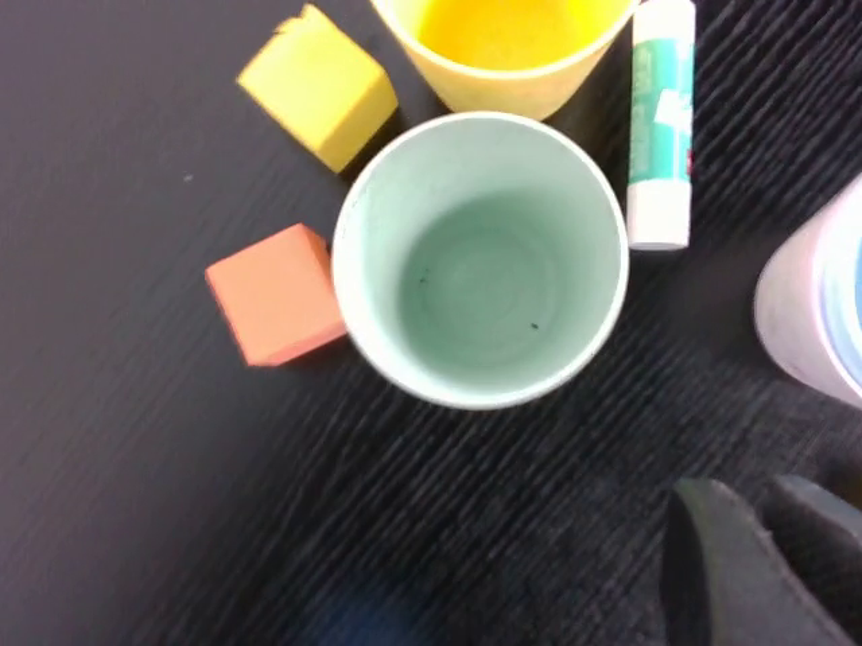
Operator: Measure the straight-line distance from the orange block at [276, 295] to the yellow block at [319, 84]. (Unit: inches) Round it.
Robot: 3
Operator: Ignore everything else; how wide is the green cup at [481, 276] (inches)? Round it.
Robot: 3
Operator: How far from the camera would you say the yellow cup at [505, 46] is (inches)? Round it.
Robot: 12
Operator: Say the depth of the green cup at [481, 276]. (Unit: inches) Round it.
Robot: 11
